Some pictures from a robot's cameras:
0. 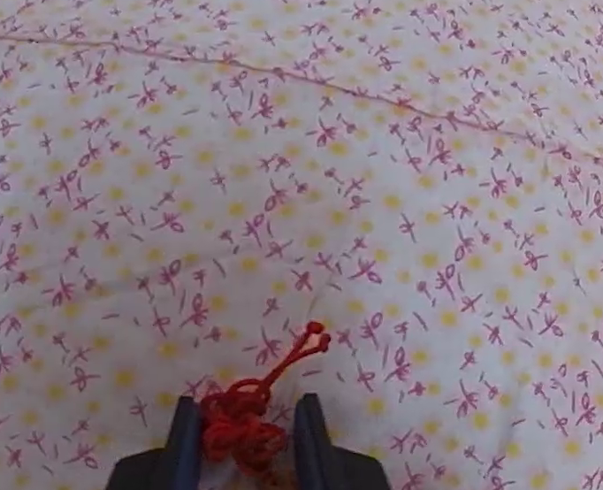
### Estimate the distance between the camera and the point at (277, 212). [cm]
Roughly 14.8 centimetres

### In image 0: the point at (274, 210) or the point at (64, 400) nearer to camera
The point at (64, 400)

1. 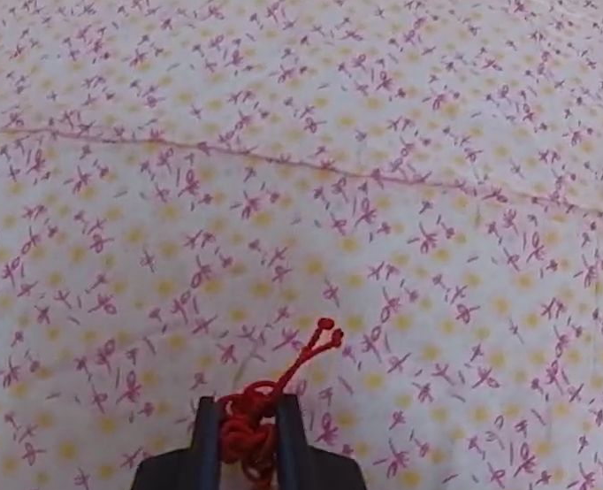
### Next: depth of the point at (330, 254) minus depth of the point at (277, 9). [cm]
Roughly -4.3 centimetres

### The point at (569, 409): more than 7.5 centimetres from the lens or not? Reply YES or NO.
YES

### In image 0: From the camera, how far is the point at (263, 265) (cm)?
Roughly 14.2 centimetres

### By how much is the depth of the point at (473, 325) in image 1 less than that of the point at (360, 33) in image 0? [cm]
2.6 centimetres

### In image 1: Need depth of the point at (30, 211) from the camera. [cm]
Roughly 16.1 centimetres

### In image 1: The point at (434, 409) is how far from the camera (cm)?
Roughly 14.0 centimetres

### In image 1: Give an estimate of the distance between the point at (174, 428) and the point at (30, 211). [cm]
Roughly 8.5 centimetres

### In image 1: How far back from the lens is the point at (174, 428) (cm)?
Roughly 13.4 centimetres

